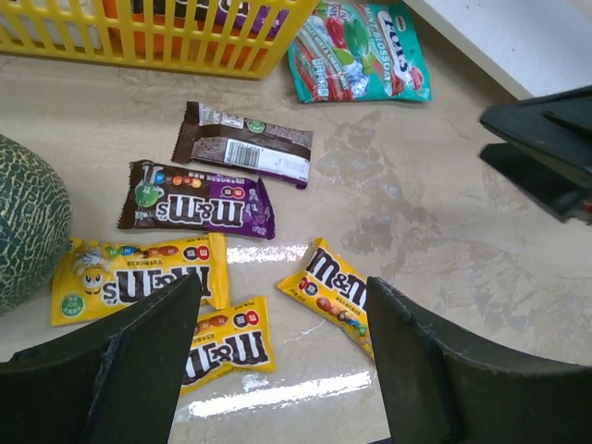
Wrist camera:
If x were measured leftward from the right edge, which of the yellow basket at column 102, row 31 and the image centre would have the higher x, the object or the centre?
the object
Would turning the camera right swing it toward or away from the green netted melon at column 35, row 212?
away from
